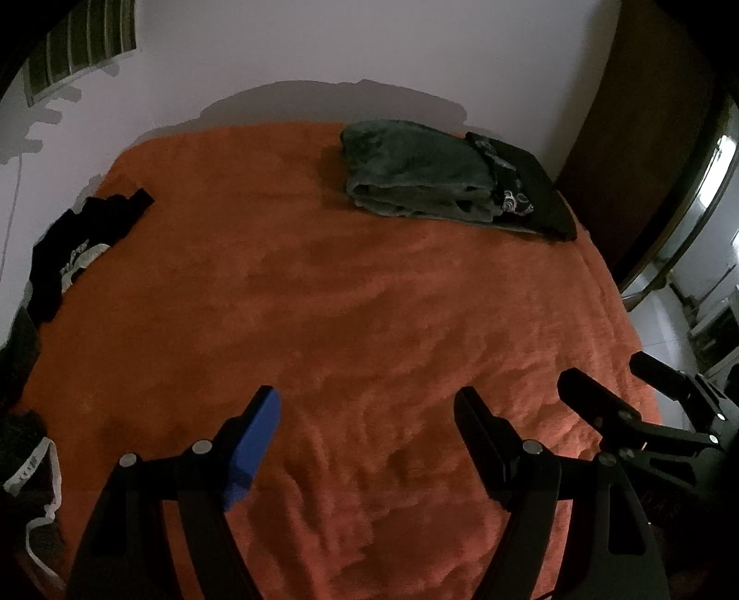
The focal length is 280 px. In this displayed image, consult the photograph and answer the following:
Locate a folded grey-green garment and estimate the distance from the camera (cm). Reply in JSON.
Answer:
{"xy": [416, 171], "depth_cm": 44.2}

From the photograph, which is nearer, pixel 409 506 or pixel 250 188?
pixel 409 506

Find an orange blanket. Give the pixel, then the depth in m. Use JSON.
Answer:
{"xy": [347, 300], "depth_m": 0.385}

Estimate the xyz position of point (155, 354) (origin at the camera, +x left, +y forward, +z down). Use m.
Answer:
(0.295, 0.312, 0.062)

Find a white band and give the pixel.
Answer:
(33, 466)

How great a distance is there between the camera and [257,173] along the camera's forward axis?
547 mm

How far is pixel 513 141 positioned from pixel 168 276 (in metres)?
1.312

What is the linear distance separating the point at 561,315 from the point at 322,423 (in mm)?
422

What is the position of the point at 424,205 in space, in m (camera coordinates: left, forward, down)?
(-0.101, 0.476, -0.187)

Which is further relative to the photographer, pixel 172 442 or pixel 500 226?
pixel 500 226

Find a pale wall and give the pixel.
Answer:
(324,56)

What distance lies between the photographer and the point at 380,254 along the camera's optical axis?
438 mm

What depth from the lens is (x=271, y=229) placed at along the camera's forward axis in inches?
17.85

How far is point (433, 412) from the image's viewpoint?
31.1 centimetres

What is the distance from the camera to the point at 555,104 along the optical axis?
2.497 feet

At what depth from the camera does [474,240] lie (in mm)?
482

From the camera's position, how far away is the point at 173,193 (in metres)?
0.504

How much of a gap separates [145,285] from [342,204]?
1.264ft

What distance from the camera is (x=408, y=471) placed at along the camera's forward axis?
270 millimetres

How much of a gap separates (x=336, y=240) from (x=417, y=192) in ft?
0.543

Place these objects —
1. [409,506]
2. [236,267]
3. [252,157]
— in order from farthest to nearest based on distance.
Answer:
[252,157], [236,267], [409,506]
